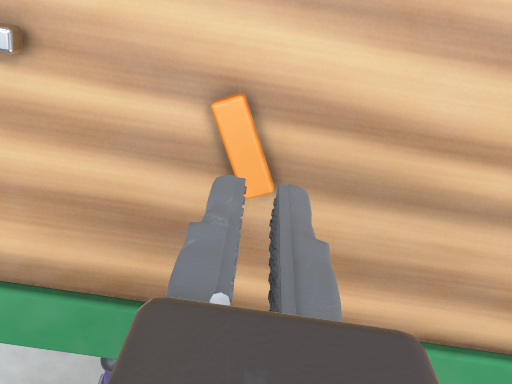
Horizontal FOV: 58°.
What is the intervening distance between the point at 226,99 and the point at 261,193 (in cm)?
5.9

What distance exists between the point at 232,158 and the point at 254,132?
20 millimetres

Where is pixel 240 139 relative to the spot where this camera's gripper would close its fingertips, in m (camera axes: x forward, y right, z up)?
(0.095, -0.010, 0.033)

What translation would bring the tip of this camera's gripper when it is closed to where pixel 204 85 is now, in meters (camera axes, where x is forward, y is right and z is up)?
(0.093, -0.030, 0.063)

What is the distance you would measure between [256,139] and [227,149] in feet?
0.058

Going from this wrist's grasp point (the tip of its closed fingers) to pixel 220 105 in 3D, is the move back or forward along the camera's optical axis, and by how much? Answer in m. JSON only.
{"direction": "forward", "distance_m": 0.088}

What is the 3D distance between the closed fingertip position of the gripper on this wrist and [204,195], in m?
0.126

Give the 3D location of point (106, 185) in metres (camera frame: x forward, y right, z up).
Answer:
(0.290, -0.093, 0.004)

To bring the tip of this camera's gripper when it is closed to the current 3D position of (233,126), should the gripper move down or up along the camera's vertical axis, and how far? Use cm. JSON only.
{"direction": "up", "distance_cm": 4.0}

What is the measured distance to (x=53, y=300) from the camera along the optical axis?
315 mm

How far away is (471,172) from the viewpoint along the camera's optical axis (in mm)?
278

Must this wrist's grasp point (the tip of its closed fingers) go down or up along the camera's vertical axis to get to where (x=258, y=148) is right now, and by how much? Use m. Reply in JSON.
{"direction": "up", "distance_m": 0.028}

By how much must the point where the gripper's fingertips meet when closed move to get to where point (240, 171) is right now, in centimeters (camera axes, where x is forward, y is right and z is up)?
(10.3, -1.0, 1.5)

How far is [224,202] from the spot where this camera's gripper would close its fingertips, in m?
0.027

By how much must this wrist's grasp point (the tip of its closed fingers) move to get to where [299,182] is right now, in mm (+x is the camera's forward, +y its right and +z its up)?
(116, 26, 9)

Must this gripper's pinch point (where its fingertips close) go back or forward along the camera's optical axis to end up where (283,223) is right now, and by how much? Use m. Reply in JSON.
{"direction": "back", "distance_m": 0.031}

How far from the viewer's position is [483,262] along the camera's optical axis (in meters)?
0.303

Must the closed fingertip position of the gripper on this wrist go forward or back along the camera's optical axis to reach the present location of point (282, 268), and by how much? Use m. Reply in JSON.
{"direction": "back", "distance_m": 0.052}

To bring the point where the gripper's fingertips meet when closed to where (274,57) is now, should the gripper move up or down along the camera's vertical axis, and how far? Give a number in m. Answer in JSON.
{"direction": "up", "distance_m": 0.077}

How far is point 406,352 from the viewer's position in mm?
47
